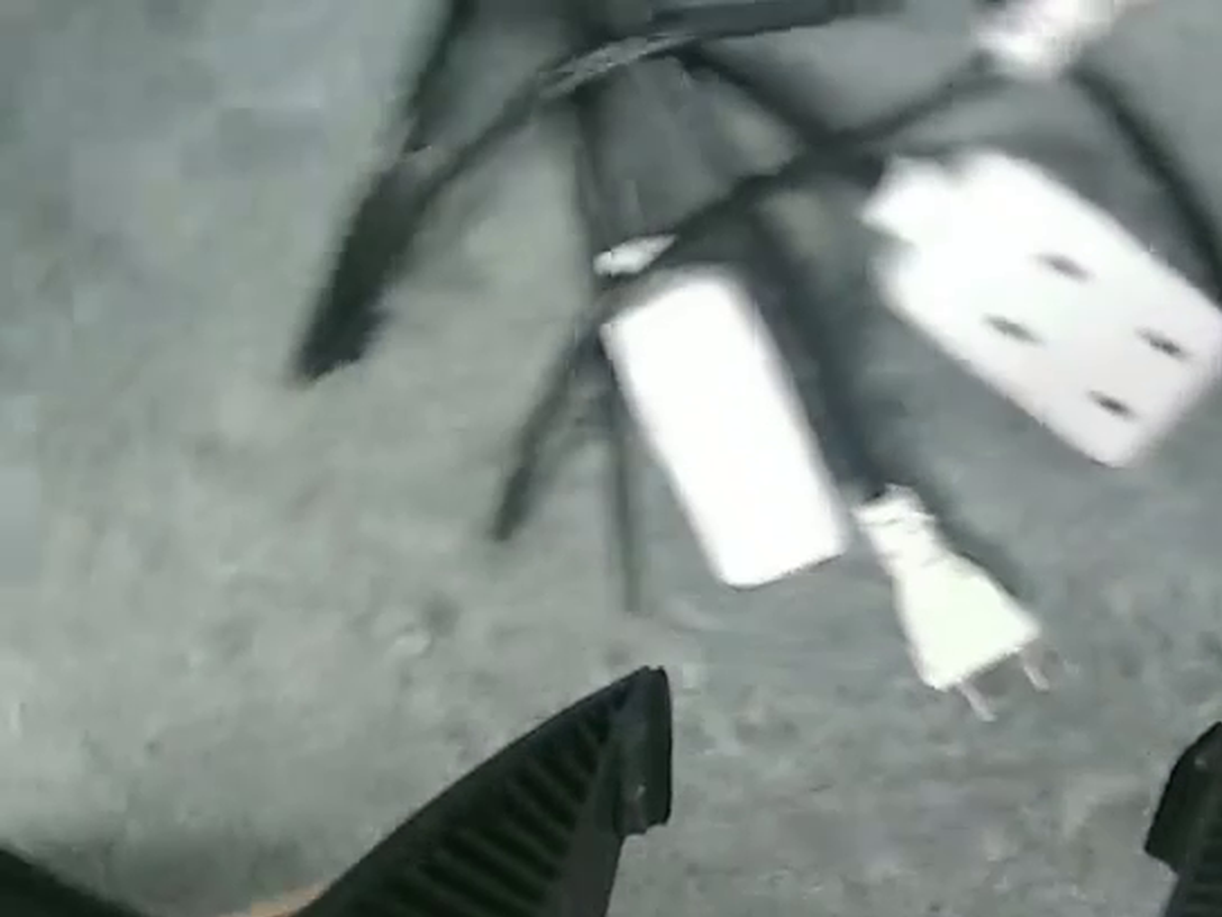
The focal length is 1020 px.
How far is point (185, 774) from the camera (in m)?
0.237
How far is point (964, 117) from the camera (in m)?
0.170
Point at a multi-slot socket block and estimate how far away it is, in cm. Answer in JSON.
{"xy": [1056, 304], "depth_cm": 18.3}
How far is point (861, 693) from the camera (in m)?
0.221
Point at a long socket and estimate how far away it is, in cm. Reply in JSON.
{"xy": [719, 430], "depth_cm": 19.0}
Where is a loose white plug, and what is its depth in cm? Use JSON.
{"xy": [955, 619], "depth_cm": 21.0}
